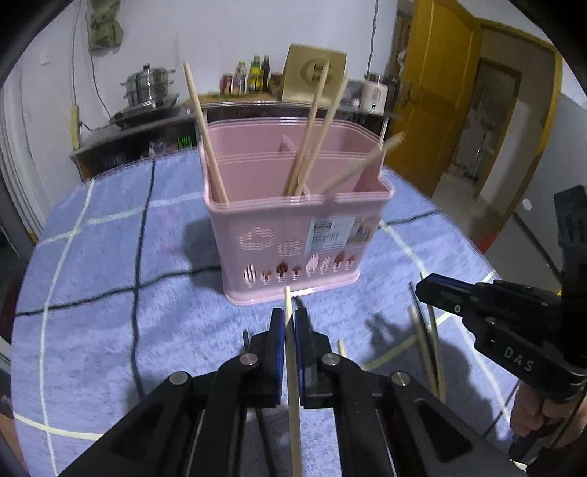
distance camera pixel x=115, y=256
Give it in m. About 0.225 meters.
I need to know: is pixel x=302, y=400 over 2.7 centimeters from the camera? yes
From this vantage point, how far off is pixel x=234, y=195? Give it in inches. That's 6.9 inches.
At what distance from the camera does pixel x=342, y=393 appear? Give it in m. Pixel x=342, y=393 sits about 0.062 meters away.
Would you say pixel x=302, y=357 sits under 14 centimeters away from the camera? yes
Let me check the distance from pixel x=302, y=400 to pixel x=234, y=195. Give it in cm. Looks like 15.5 centimeters.
